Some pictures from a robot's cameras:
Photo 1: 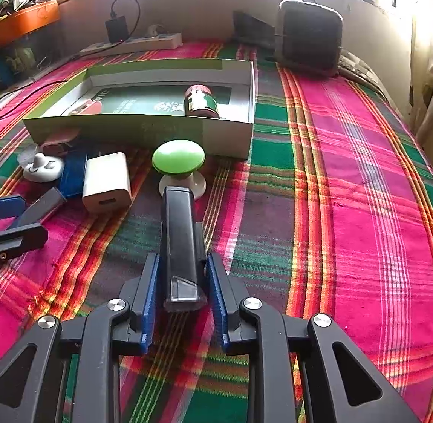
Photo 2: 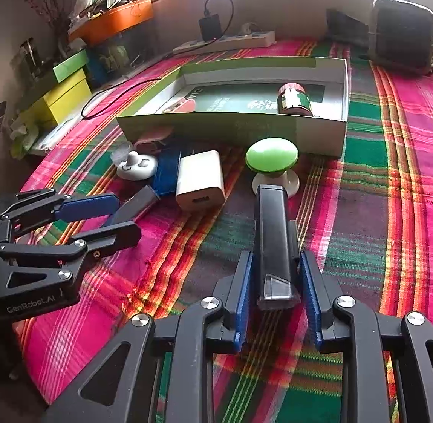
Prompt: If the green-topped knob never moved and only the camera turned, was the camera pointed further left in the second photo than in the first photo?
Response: Yes

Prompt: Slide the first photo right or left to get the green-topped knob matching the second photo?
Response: Right

